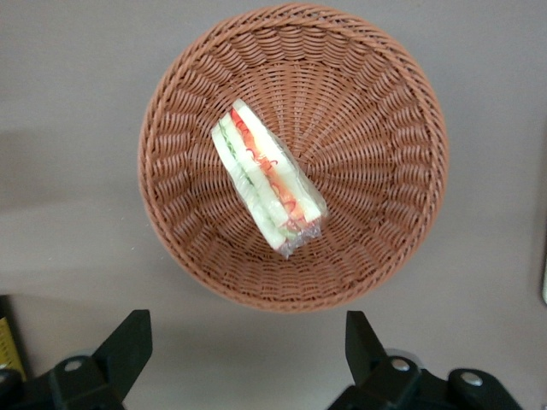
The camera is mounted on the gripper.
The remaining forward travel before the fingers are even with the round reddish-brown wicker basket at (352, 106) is 19 cm.
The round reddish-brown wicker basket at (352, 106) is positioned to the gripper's right.
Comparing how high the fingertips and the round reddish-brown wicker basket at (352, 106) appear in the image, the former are lower.
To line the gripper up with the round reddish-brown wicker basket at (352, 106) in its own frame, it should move 9 cm to the right and 13 cm up.
